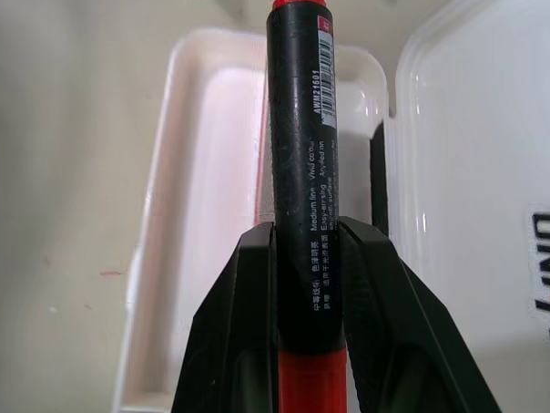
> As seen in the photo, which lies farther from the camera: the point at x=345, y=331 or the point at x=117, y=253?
The point at x=117, y=253 is deeper.
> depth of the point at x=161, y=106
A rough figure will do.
Roughly 15cm from the viewpoint.
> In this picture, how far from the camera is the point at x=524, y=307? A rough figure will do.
Depth: 9cm.
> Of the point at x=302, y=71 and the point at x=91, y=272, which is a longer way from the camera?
Probably the point at x=91, y=272.
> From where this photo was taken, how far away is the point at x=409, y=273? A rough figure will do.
Maybe 7cm.
